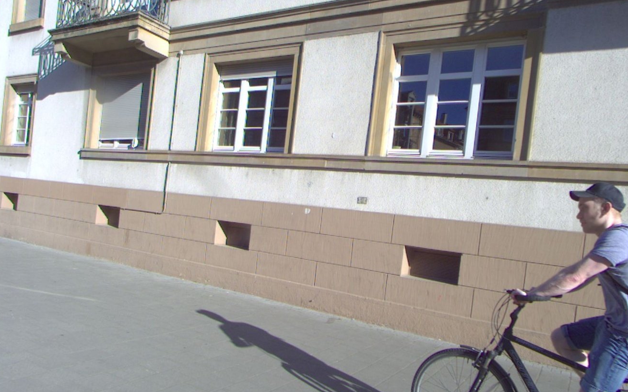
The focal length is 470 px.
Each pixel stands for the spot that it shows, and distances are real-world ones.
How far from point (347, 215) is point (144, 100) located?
18.6 ft

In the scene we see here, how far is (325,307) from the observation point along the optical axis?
7.24 meters

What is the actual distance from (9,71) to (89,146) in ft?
14.4

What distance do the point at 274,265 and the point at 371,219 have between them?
1.87 m

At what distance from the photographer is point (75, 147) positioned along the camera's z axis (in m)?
11.2

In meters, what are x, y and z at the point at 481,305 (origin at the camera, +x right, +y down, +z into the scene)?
(2.18, 1.38, 6.07)

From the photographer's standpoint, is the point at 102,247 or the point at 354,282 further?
the point at 102,247

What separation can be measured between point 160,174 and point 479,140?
20.1 ft

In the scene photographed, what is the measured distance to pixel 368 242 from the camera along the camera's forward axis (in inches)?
276

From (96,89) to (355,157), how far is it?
7.01 meters

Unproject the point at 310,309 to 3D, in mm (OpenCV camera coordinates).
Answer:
(-60, 1733, 7397)

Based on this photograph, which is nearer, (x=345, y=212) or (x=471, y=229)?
(x=471, y=229)

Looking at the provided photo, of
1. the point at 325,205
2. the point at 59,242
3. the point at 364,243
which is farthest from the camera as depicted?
the point at 59,242

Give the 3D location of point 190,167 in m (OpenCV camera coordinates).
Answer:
(-2.36, -0.52, 9.13)

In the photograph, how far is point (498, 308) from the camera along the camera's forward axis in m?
5.96

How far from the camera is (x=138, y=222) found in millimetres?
9789

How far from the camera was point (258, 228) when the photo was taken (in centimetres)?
812

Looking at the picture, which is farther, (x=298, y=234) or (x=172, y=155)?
(x=172, y=155)

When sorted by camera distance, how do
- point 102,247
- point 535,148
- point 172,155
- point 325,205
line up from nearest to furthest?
point 535,148 < point 325,205 < point 172,155 < point 102,247

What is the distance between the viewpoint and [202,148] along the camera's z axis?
905 cm

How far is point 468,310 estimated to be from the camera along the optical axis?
6.15m

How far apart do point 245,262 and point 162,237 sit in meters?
2.19

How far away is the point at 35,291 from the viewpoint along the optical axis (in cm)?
672
